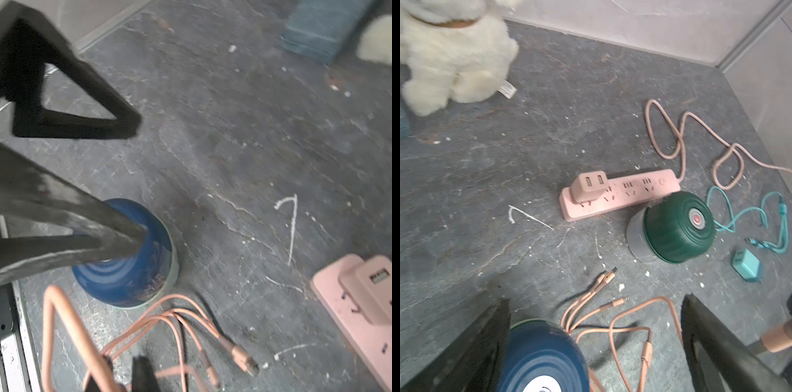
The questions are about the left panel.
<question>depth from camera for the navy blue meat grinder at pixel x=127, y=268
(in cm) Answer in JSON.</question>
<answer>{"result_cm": 23.8}</answer>
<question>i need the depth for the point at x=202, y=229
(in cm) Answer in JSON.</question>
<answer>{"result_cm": 35.5}</answer>
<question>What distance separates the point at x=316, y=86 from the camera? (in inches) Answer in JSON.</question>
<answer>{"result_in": 15.3}</answer>
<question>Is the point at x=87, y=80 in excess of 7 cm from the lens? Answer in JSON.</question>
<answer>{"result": true}</answer>
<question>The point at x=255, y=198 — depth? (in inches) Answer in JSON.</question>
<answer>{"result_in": 14.1}</answer>
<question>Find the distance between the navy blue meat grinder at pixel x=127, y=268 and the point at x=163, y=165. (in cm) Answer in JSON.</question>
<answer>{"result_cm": 17.1}</answer>
